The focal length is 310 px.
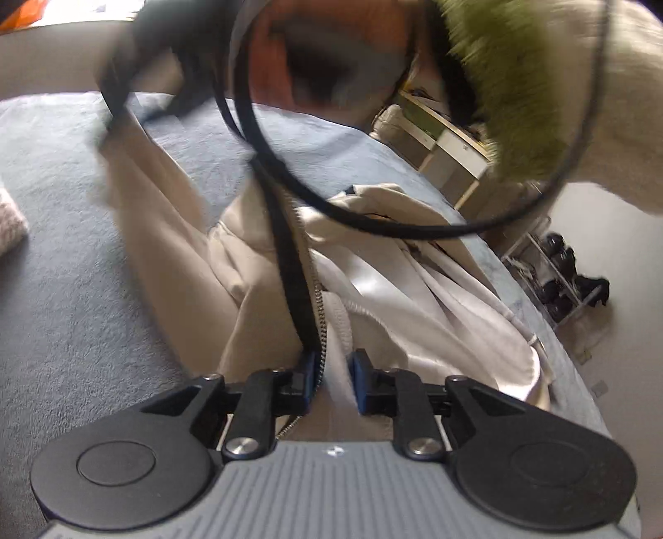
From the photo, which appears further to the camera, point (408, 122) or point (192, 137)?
point (408, 122)

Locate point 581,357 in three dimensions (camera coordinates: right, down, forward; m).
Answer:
(1.349, 0.398, 1.266)

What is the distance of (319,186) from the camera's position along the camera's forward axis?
20.47 inches

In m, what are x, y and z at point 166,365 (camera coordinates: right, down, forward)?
(-0.132, 0.064, 0.213)

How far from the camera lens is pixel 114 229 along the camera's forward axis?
0.264 m

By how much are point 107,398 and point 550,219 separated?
1.849 meters

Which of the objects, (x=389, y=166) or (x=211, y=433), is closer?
(x=211, y=433)

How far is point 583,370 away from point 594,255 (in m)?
0.628

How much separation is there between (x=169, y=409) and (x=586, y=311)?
1.781 metres

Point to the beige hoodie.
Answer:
(257, 265)

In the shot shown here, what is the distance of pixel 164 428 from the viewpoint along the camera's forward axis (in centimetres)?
6.1

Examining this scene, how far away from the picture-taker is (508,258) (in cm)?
146.5

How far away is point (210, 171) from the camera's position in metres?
0.407

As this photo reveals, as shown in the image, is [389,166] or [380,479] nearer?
[380,479]

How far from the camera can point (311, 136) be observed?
0.677m

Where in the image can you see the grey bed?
(62, 290)

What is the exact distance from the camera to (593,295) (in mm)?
1089

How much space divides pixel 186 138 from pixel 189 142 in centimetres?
1.7

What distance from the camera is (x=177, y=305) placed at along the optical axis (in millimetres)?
217

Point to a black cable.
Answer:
(332,207)
